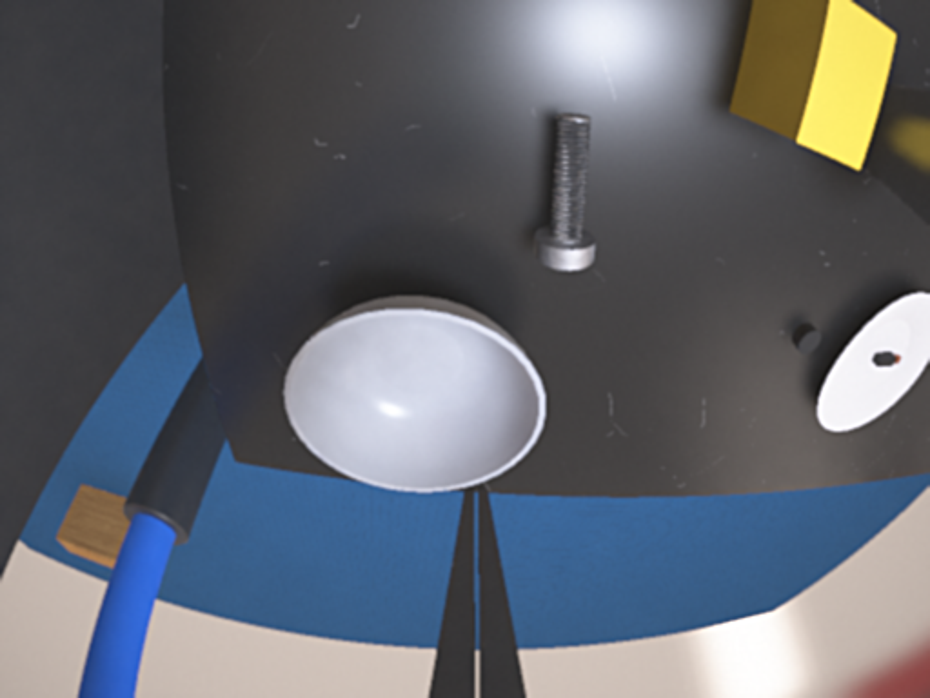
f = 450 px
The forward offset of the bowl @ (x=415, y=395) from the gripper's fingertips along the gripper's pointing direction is 13.8 cm.
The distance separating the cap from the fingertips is 28.5 cm.
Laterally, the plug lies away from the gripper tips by 36.3 cm to the right.
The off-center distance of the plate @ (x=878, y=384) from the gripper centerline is 39.9 cm to the right.
